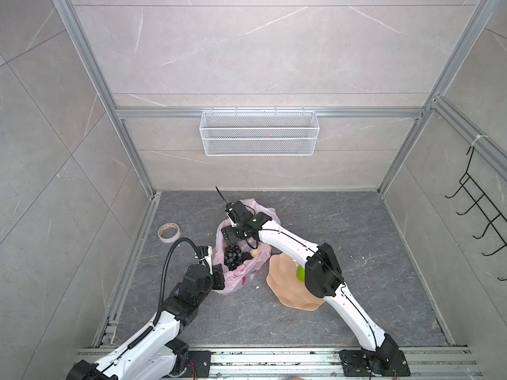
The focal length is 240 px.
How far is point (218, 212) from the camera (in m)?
1.15
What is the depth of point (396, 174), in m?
1.16
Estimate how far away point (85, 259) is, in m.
0.80
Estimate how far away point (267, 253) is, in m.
0.89
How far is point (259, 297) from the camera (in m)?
0.89
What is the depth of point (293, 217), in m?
1.12
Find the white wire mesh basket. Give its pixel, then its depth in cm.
(225, 136), 95.5 cm
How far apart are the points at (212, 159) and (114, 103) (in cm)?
42.3
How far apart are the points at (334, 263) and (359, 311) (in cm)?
14.7
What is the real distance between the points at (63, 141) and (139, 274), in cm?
52.9
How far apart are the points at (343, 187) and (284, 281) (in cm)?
62.4
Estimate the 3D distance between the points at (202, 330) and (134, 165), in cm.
76.8
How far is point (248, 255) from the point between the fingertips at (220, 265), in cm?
13.6
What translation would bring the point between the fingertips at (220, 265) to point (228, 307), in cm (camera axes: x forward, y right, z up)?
0.8, 2.6, -15.3
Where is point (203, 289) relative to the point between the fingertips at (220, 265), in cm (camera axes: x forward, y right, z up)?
-18.9, -2.0, -2.5
